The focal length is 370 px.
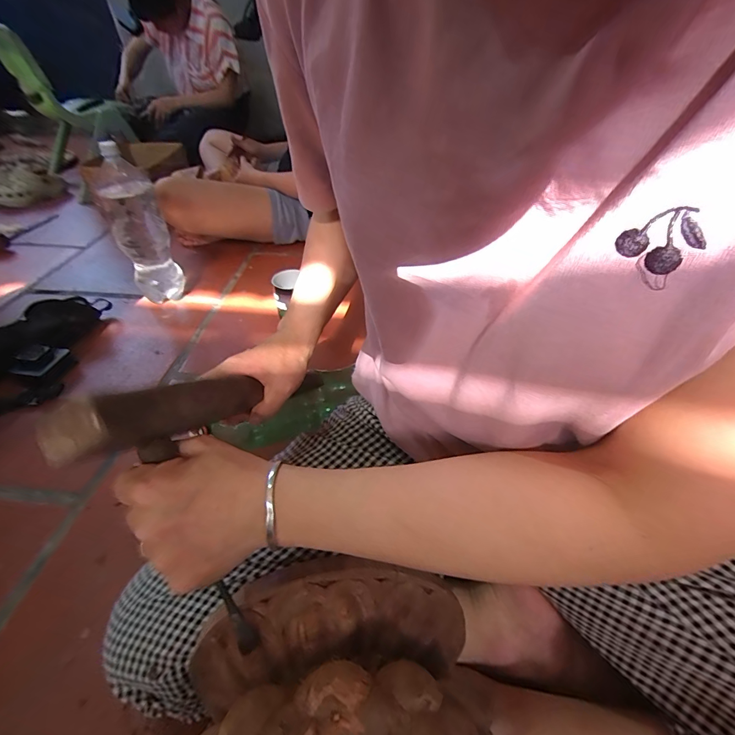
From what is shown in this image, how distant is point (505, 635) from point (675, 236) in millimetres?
394

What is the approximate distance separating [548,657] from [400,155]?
0.45m

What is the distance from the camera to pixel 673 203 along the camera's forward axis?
0.11 m

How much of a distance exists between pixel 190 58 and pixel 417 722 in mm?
2388

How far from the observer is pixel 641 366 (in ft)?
0.45

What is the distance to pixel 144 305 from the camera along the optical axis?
89.9 centimetres

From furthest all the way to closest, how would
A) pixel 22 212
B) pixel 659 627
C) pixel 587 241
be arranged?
pixel 22 212 > pixel 659 627 > pixel 587 241

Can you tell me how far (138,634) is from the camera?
0.32 metres

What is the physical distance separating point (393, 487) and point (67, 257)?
126.1cm

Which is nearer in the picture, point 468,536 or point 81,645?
point 468,536

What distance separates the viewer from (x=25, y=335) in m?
0.74

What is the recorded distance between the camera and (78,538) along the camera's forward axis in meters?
0.48

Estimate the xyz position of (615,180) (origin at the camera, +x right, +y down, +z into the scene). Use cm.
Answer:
(9.3, -7.0, 14.0)

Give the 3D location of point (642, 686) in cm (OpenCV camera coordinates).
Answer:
(22.3, 25.8, 30.0)

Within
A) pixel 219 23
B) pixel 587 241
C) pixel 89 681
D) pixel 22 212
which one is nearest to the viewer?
pixel 587 241

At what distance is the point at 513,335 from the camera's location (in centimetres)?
17.0

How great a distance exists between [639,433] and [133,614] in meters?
0.41

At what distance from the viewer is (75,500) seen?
517 mm

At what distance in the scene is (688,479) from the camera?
0.15m

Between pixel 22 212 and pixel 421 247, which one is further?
pixel 22 212

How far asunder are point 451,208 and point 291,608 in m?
0.27

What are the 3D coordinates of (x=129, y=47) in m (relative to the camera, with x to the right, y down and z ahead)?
(-1.291, -1.731, 2.010)

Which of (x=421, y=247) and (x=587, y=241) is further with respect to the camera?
(x=421, y=247)
